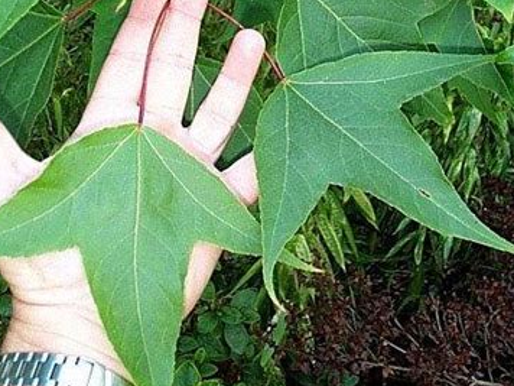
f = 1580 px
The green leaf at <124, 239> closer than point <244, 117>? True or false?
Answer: true
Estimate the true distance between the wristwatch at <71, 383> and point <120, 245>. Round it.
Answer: 12 cm
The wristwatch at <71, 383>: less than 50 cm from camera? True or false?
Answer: false
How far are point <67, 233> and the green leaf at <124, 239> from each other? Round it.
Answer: 3 cm
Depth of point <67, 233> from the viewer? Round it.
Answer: 71 cm
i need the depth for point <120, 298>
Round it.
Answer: 70 cm
